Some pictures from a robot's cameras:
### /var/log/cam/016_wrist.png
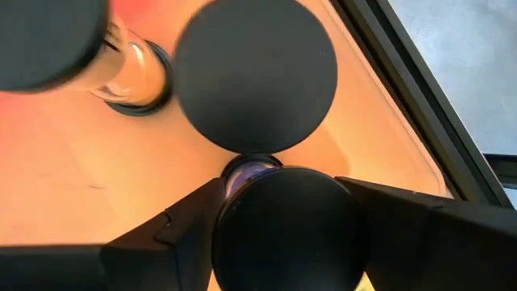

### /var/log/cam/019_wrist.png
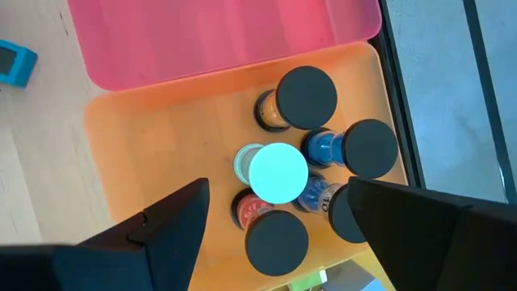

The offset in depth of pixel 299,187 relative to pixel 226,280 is -61 millimeters.
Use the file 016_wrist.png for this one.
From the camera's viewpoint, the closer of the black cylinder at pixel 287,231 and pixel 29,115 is the black cylinder at pixel 287,231.
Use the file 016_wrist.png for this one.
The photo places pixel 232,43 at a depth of 73 millimeters.
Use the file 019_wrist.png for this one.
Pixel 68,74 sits 250 millimeters from the camera.
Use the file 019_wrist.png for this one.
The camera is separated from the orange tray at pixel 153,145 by 266 millimeters.
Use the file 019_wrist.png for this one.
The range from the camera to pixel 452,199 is 69 millimeters.
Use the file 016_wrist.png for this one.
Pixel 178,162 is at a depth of 169 millimeters.
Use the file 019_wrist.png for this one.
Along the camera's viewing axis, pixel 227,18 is 280 millimeters out.
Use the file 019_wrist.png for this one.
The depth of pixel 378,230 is 86 millimeters.
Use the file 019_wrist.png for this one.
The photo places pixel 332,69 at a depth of 291 millimeters.
